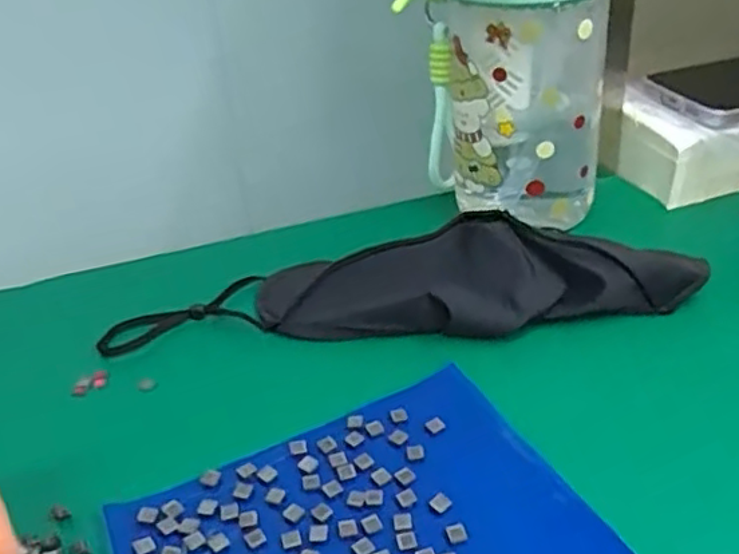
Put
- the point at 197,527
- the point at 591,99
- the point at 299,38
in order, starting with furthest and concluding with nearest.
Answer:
the point at 299,38, the point at 591,99, the point at 197,527

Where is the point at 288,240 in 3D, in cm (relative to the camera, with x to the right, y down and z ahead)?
(-4.9, -2.2, 45.9)

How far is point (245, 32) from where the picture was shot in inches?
31.06

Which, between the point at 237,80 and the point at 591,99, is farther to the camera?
the point at 237,80

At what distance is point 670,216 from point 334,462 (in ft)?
0.881

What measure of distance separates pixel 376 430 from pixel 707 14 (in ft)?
1.346

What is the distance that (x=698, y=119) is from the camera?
1.428 feet

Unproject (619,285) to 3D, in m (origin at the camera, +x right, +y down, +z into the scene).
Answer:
(0.115, 0.004, 0.338)

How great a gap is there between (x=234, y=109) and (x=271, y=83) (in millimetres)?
50

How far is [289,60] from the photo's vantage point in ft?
2.699

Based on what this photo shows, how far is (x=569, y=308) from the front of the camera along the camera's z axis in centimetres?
34.5

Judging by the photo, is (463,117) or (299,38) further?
(299,38)

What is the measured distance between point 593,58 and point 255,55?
0.509 meters

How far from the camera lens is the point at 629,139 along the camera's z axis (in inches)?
18.17

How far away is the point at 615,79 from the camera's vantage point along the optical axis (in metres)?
0.452

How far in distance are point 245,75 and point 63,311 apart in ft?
1.539

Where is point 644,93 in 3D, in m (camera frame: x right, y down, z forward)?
(0.173, -0.116, 0.464)

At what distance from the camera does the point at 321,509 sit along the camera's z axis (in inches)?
10.51

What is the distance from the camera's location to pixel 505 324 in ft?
1.101

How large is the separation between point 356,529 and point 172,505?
6.9cm

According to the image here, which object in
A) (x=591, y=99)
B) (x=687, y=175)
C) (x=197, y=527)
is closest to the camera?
(x=197, y=527)

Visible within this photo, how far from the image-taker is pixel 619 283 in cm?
33.9

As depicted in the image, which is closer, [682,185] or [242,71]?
[682,185]
